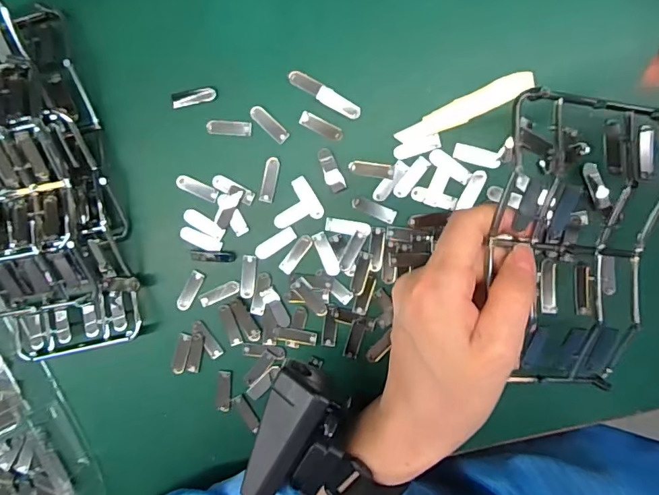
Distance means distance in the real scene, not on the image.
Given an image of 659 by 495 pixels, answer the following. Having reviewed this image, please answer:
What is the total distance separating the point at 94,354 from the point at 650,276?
14.50 inches

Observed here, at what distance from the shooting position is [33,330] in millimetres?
310

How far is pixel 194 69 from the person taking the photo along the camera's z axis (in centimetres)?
29.3

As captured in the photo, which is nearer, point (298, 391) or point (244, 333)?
point (298, 391)

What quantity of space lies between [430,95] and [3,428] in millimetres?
368

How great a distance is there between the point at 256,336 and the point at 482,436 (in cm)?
16.1

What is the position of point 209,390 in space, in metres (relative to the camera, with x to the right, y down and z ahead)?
(-0.081, 0.096, 0.315)

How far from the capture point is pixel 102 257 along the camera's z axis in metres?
0.301

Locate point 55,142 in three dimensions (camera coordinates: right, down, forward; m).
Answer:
(-0.164, -0.063, 0.280)

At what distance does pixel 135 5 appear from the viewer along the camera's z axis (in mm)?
291

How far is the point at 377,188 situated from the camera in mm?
289

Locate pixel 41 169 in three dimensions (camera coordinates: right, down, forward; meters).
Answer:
(-0.173, -0.047, 0.282)

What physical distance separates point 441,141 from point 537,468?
0.638 feet

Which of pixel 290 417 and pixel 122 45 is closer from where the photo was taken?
pixel 290 417

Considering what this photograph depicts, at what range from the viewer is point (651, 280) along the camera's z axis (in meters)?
0.288

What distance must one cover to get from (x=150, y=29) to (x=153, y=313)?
18.4 cm

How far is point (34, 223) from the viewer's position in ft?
0.937

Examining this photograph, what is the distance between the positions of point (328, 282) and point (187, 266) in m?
0.093

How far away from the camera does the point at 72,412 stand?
0.328 metres

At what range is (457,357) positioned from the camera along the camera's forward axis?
0.690ft
